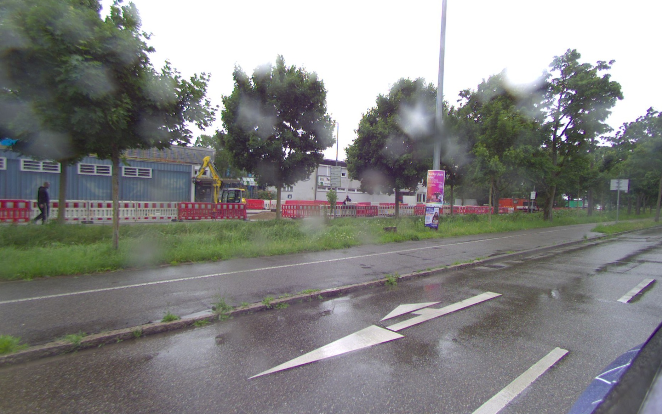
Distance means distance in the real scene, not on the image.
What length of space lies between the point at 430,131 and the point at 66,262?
22977mm

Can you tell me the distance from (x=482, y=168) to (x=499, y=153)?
193 cm

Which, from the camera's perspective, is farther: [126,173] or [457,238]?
[126,173]

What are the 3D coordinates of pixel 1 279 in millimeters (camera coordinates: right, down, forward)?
(-5495, 1160, 5772)

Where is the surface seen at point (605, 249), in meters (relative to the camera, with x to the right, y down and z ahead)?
(9.93, 1.46, 12.94)

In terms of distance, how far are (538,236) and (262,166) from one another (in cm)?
1368

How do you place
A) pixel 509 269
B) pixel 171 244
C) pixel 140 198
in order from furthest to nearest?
pixel 140 198, pixel 171 244, pixel 509 269

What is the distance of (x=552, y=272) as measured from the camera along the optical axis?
836 cm

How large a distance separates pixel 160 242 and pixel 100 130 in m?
2.64

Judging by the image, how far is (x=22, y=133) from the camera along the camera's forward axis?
6595mm

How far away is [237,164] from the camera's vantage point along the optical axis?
19208 mm

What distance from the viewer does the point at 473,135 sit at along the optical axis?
3306 cm

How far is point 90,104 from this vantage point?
6.77 m

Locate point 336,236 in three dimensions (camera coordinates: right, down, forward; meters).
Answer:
(0.18, 0.98, 12.14)

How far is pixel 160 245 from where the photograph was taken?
781 cm

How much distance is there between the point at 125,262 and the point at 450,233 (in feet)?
42.1

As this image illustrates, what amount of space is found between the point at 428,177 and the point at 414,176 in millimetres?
9137

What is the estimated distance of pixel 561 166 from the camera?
24.8 metres

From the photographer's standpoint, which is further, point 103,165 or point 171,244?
point 103,165

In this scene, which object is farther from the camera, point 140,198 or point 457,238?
point 140,198

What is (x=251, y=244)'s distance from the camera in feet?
31.9

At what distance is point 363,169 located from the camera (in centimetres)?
2685

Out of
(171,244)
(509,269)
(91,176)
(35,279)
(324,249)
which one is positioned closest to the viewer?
(35,279)
